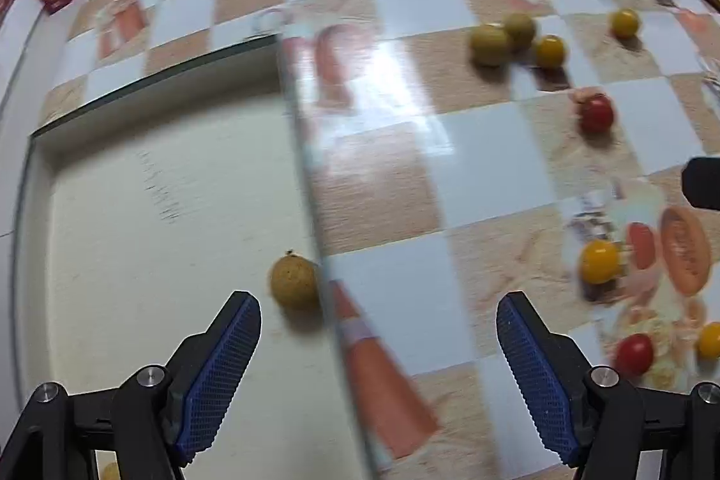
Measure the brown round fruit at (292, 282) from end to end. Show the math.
True size ≈ 2.8 cm
Endpoints: (290, 250), (295, 311)
Apparent size = √((295 - 290)² + (311 - 250)²) = 61 px
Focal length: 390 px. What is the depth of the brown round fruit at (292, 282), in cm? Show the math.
Depth = focal length × true size / apparent size = 390 × 2.8 / 61 = 17.9 cm
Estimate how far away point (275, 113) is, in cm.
23.0
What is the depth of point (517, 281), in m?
0.18
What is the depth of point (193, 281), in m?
0.19
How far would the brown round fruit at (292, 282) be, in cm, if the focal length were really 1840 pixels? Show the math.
Depth = focal length × true size / apparent size = 1840 × 2.8 / 61 = 84.5 cm
